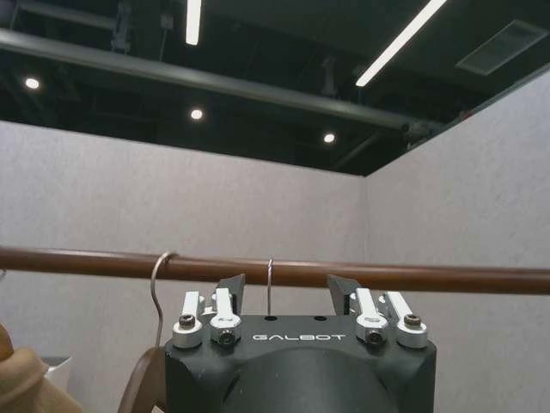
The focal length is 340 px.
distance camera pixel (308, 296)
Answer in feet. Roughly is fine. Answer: 6 feet
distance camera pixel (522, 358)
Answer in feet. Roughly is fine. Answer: 4 feet
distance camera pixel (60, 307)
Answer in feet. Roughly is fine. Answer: 5 feet
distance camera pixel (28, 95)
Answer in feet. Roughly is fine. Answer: 15 feet
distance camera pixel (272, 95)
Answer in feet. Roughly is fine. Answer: 12 feet
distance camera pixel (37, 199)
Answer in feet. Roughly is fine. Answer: 6 feet
